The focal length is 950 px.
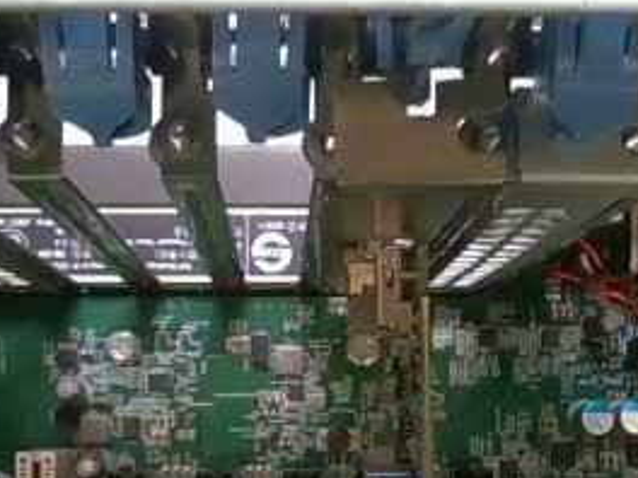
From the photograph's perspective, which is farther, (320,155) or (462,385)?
(462,385)

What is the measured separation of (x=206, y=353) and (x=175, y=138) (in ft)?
0.37

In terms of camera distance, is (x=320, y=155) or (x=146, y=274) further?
(x=146, y=274)

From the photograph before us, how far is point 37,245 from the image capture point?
0.18 meters

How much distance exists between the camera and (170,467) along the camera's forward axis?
0.23 m

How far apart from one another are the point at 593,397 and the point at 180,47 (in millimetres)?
153

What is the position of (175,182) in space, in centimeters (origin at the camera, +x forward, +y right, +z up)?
(13.3, -2.0, 0.7)

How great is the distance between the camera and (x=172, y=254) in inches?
8.00

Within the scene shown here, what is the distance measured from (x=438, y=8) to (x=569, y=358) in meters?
0.16

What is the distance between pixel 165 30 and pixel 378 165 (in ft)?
0.10

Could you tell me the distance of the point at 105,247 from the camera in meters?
0.18

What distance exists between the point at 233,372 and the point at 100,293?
3.8 cm

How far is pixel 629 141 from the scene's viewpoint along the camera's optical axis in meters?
0.13

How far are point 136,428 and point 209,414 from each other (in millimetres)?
18

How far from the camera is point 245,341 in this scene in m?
0.23

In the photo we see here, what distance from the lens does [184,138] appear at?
0.414 feet

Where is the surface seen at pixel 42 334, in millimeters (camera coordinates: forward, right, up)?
(231, -68, -24)

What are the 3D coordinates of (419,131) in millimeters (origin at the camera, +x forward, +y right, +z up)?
(128, 13, 14)

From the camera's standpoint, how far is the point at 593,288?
0.23 metres

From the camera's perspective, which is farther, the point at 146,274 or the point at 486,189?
the point at 146,274

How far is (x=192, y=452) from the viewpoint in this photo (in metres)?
0.23
